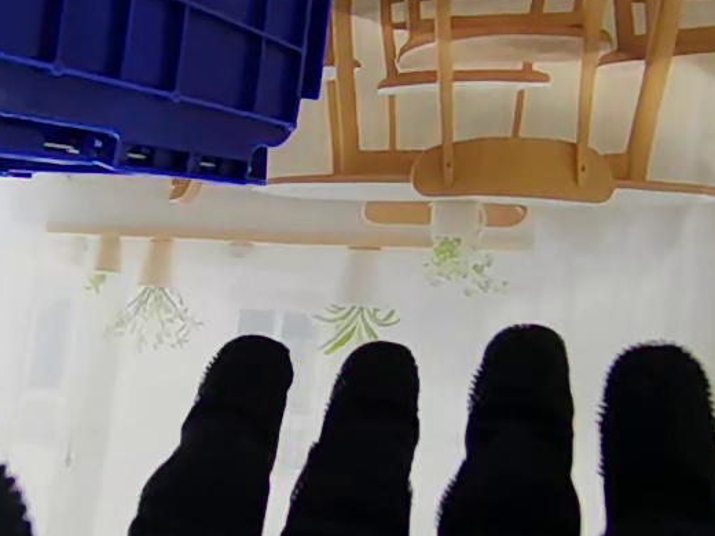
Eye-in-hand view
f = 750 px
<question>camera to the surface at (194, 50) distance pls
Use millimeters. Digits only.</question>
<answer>239</answer>
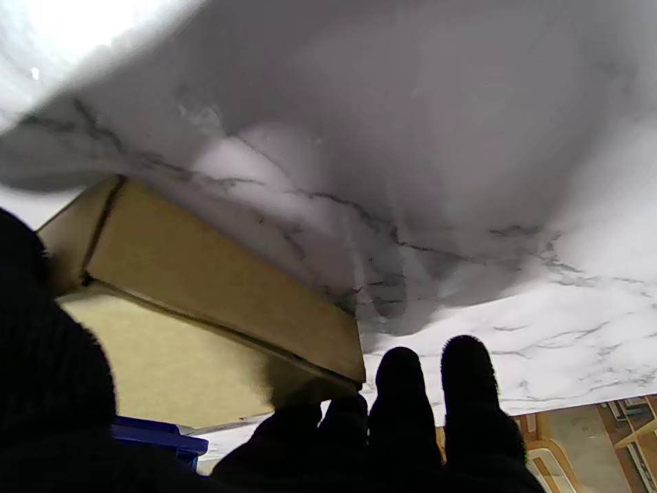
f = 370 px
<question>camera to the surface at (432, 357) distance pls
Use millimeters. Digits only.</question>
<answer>209</answer>
